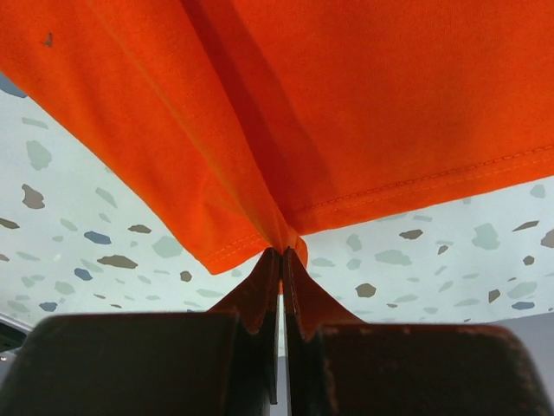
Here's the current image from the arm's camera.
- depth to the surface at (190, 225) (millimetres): 192
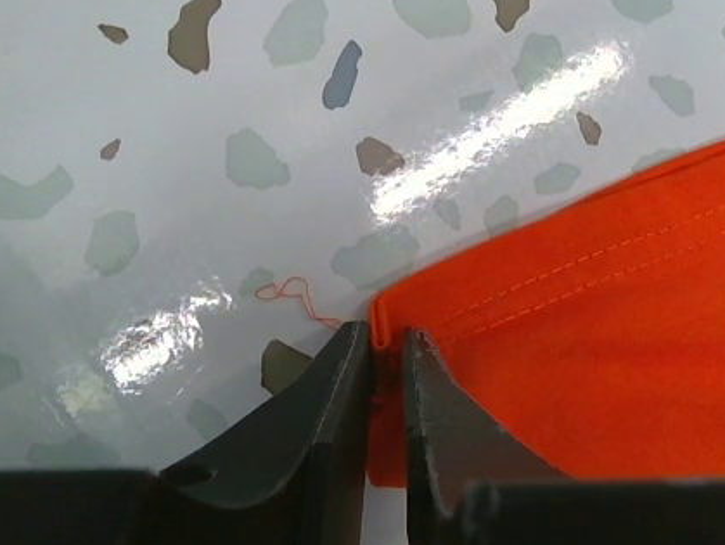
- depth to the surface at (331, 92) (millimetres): 152
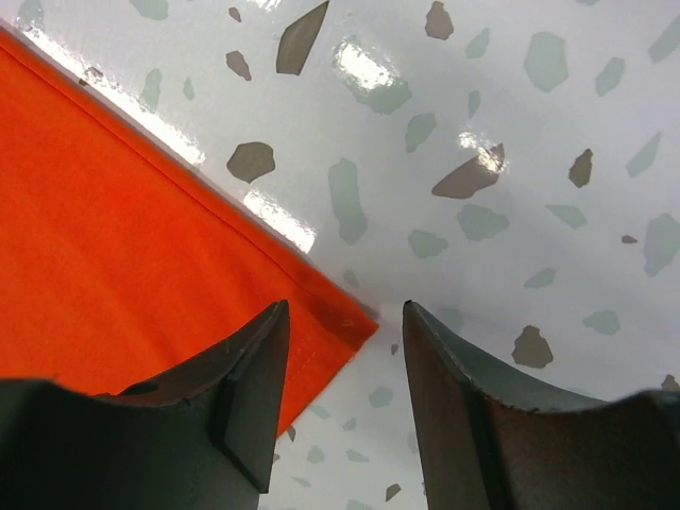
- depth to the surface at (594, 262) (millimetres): 151
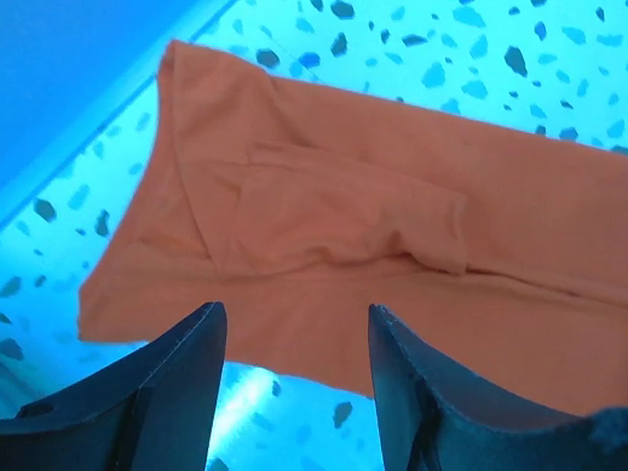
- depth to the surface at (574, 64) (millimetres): 350
